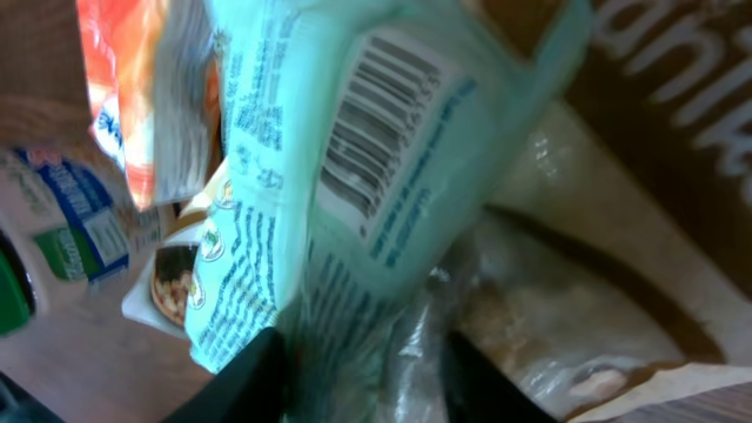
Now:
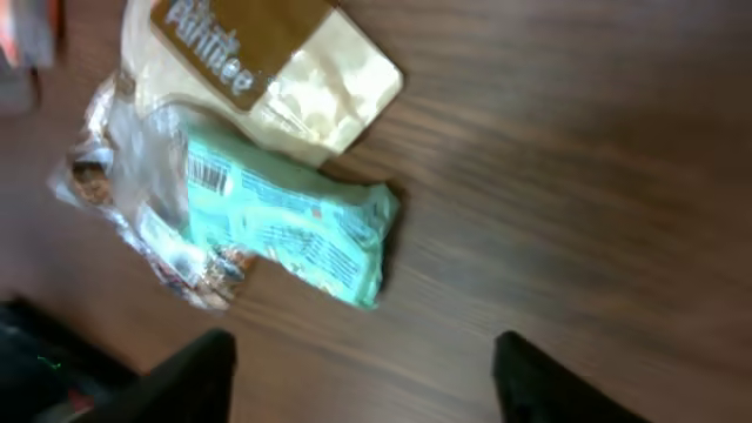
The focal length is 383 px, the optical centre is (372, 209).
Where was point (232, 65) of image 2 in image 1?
out of view
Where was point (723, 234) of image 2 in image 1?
out of view
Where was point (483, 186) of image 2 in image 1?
out of view
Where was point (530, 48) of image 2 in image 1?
out of view
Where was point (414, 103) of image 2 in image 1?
out of view
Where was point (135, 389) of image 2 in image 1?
on the gripper
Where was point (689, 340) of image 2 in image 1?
out of view
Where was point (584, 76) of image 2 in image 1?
out of view
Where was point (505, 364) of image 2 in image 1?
on the gripper
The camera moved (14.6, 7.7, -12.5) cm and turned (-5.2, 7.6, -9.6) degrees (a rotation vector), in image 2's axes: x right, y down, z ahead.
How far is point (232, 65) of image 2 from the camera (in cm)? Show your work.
Same point in image 1: out of view, so can't triangulate
Estimated depth ~ 18.2 cm
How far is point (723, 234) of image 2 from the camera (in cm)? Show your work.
Same point in image 1: out of view, so can't triangulate
Estimated depth ~ 14.3 cm
